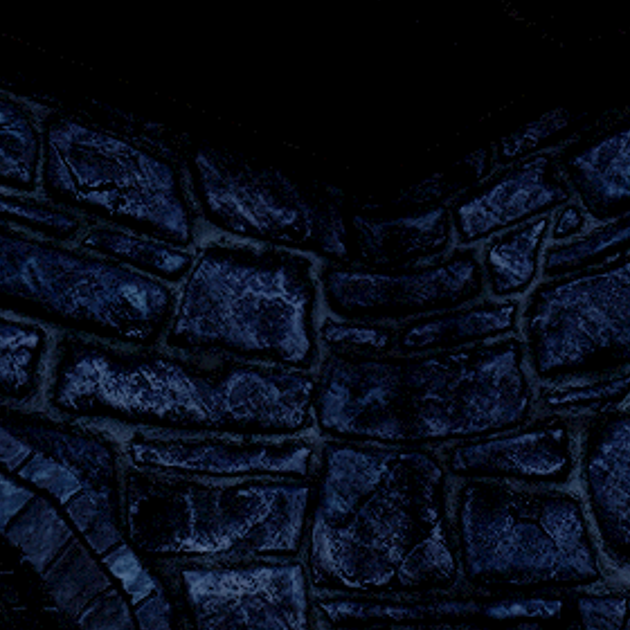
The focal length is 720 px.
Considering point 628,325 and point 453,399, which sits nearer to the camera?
point 628,325

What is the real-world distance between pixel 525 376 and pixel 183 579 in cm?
183

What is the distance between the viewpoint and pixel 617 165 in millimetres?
3413

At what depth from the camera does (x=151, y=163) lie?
11.8ft

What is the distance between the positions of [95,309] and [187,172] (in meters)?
0.92

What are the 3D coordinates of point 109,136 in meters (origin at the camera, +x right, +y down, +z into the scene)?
(-1.02, -0.90, 3.49)

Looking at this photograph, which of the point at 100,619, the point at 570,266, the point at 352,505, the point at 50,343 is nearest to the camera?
the point at 100,619

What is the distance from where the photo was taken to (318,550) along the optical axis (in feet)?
12.1

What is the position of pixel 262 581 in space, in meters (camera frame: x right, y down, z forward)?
(-0.23, 1.14, 3.45)

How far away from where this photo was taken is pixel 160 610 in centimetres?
302

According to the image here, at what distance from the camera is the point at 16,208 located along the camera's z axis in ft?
10.2

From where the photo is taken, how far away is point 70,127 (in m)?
3.37

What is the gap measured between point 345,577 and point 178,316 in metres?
1.50

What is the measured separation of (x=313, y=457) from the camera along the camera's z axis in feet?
12.5

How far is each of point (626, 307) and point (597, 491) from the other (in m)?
0.82

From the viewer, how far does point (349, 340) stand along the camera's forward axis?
13.7 ft

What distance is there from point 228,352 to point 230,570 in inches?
37.5

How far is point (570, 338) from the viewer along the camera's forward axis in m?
3.51

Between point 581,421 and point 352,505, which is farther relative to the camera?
point 352,505

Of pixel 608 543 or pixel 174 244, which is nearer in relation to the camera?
pixel 608 543

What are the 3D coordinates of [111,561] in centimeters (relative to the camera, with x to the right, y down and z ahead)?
(-76, 90, 294)

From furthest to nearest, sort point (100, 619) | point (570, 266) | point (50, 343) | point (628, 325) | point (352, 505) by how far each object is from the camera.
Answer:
point (352, 505) → point (570, 266) → point (628, 325) → point (50, 343) → point (100, 619)

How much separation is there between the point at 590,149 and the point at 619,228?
18.3 inches
